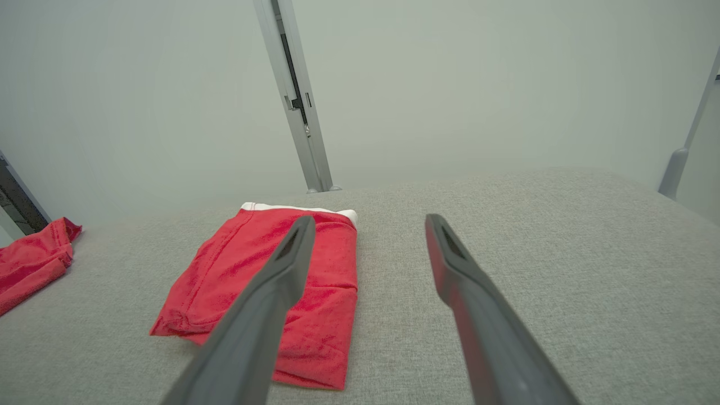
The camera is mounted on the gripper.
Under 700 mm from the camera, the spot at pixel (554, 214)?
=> yes
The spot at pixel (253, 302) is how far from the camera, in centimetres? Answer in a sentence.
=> The spot at pixel (253, 302) lies at roughly 7.0 cm from the camera.
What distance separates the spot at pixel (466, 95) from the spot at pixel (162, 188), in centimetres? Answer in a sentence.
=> The segment joining the spot at pixel (466, 95) and the spot at pixel (162, 188) has a length of 91.1 cm.
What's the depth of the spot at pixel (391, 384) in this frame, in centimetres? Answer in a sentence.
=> The distance between the lens and the spot at pixel (391, 384) is 19.0 cm.
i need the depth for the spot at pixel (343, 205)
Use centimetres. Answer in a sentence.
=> In this image, the depth of the spot at pixel (343, 205) is roughly 42.7 cm.
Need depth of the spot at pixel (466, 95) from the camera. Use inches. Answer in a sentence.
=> The spot at pixel (466, 95) is at a depth of 26.2 in.
